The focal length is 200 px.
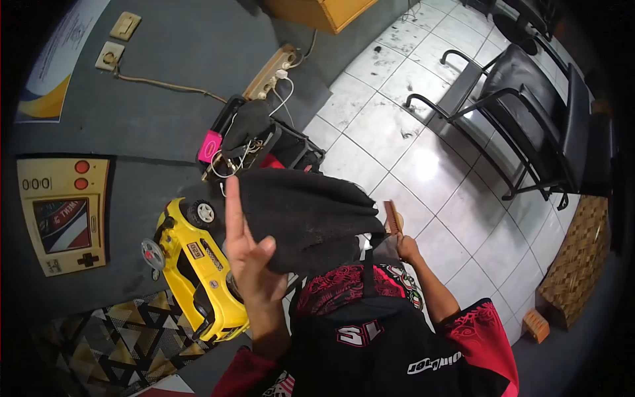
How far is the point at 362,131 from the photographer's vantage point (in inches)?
47.50

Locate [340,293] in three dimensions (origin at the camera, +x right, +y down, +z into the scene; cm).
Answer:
(5.6, 18.8, 39.4)

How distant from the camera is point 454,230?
39.42 inches

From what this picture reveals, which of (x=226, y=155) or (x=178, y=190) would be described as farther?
(x=178, y=190)

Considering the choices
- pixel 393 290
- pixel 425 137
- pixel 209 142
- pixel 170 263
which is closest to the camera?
pixel 393 290

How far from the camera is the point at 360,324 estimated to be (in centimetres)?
31.2

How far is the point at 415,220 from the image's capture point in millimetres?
1101

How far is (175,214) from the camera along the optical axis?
75.4 cm

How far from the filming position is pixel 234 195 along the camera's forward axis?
203mm

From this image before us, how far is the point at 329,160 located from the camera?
1.274 meters

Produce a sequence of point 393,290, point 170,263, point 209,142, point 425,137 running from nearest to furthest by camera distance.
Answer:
point 393,290
point 209,142
point 170,263
point 425,137

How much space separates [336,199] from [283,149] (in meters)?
0.753

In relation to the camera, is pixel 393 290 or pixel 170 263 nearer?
pixel 393 290

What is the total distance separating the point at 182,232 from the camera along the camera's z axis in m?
0.716

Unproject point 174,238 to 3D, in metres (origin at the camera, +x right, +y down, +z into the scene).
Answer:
(-0.623, 0.155, 0.747)

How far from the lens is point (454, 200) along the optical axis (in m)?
1.007

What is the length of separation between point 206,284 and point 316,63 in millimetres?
1222

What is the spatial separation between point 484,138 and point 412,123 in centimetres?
51.2

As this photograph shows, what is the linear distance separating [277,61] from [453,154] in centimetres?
109.1

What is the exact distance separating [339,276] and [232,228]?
0.342 metres

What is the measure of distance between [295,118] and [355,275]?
0.998 meters

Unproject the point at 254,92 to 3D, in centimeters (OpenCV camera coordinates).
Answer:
(-25.9, -48.4, 76.1)
